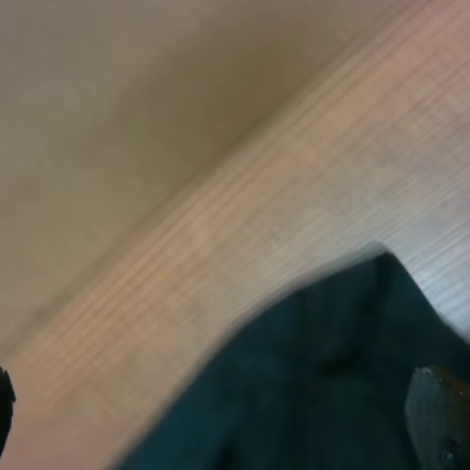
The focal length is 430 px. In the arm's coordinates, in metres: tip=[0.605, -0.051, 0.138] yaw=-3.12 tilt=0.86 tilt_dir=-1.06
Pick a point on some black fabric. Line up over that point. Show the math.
Black fabric: pixel (293, 402)
Where the gripper would land: (345, 376)
Gap right in the image ≈ -0.028 m
Gap up in the image ≈ -0.014 m
Image right, in the arm's axes = (cos(yaw), sin(yaw)) = (cos(-3.12), sin(-3.12)) = (-1.000, -0.022)
Image up, in the arm's axes = (-sin(yaw), cos(yaw)) = (0.022, -1.000)
Move = gap right × image right + gap up × image up = -0.028 × (-1.000, -0.022) + (-0.014) × (0.022, -1.000) = (0.028, 0.015) m
Goal = tip + move = (0.605, -0.051) + (0.028, 0.015) = (0.633, -0.036) m
Length of the move = √(0.028² + 0.015²) = 0.032 m
Already lined up (within 0.02 m)? 0.032 ≥ 0.02, so no
